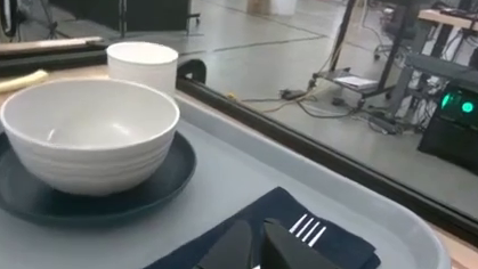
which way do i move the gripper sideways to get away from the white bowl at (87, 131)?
right
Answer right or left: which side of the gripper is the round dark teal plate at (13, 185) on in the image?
left
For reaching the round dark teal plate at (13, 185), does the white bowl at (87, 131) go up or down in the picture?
down
